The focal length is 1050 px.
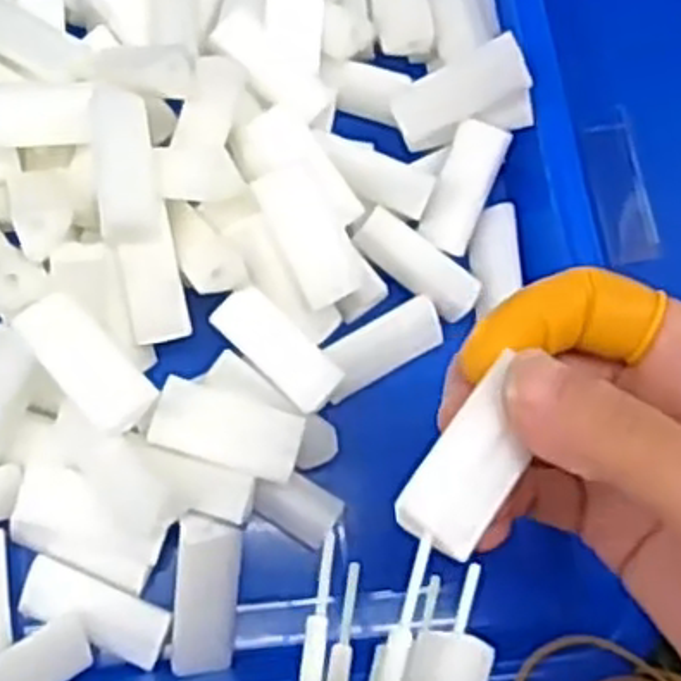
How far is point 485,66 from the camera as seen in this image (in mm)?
359

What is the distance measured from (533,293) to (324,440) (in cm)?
10.7

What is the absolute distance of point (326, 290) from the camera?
0.331 meters

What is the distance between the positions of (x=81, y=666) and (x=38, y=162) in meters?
0.165

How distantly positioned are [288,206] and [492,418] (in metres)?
0.116

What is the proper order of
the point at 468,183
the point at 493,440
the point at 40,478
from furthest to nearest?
the point at 468,183
the point at 40,478
the point at 493,440

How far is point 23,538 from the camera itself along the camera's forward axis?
32.2 centimetres

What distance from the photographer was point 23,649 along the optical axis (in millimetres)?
306

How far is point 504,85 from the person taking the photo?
1.171 feet

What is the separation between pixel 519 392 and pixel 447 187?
141 mm

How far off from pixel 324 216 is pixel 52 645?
0.501 ft

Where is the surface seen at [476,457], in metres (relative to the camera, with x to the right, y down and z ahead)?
(0.030, 0.026, 0.239)

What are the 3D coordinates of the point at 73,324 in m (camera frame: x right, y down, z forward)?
(-0.077, -0.004, 0.301)

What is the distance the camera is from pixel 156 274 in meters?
0.333

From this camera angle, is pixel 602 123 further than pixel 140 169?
Yes

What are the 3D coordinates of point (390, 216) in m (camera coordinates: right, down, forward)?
(0.017, -0.042, 0.359)

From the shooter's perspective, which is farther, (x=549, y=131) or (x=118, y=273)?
(x=549, y=131)

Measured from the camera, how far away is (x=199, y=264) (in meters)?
0.328

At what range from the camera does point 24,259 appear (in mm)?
306

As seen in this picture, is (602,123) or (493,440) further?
(602,123)

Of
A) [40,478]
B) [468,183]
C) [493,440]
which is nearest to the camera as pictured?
[493,440]

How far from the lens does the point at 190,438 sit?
31.9 centimetres

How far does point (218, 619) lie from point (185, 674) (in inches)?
0.76
